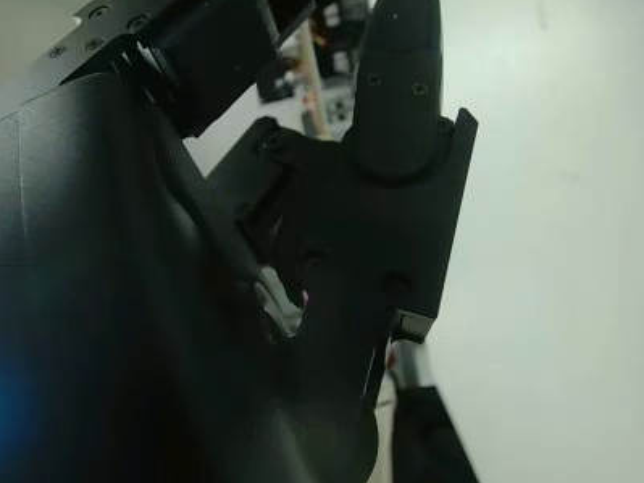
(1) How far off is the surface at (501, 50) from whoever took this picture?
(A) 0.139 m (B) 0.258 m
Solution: (B) 0.258 m
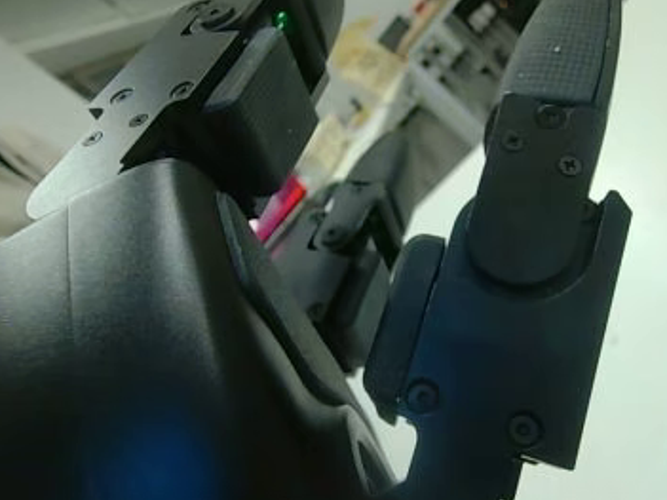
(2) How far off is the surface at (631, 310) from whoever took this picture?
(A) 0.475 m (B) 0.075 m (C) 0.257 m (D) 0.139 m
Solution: (C) 0.257 m
